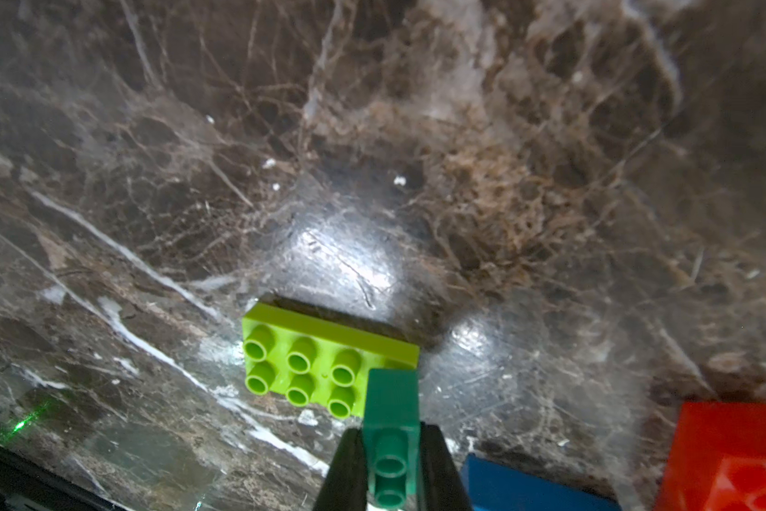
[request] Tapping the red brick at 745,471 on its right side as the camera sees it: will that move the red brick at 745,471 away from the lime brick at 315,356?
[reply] no
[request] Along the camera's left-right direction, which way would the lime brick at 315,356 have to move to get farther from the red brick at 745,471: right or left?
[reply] left
